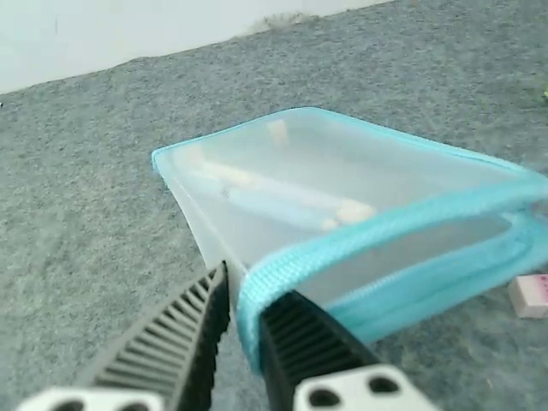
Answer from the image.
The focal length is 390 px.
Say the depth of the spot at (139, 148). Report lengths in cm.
Maybe 32.3 cm.

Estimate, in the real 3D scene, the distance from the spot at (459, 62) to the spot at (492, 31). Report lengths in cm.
Straight line: 6.0 cm.

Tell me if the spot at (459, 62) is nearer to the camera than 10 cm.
Nope.

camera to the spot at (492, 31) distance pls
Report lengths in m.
It's 0.348 m away.

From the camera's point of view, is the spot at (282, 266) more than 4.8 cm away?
Yep.

